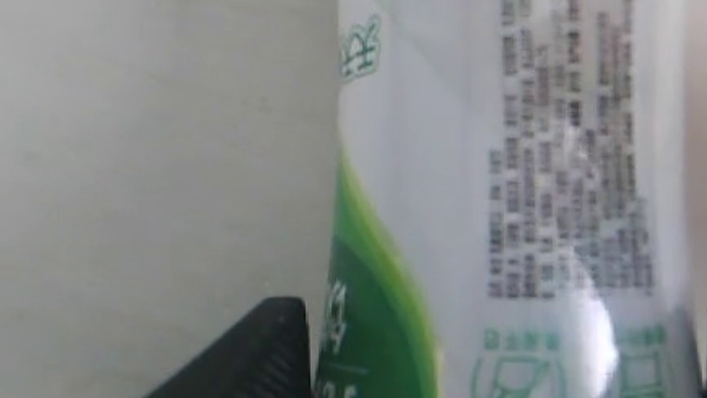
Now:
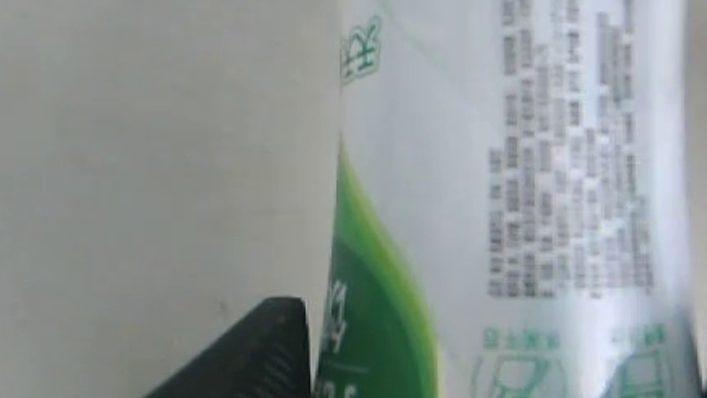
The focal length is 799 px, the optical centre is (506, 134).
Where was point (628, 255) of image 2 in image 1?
moved
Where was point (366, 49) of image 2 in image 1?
moved
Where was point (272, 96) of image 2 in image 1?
[24, 191]
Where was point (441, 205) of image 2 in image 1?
moved
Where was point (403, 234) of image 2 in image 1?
moved
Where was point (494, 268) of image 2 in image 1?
moved
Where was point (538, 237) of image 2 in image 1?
moved
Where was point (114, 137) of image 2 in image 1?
out of view
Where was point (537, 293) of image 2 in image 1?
moved
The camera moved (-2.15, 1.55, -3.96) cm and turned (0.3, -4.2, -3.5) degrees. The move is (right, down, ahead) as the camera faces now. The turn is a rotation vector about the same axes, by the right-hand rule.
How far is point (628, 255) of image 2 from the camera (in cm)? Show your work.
Same point in image 1: it moved, so can't triangulate
Estimated depth ≈ 9.4 cm
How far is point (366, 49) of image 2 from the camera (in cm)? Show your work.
Same point in image 1: it moved, so can't triangulate
Estimated depth ≈ 9.8 cm
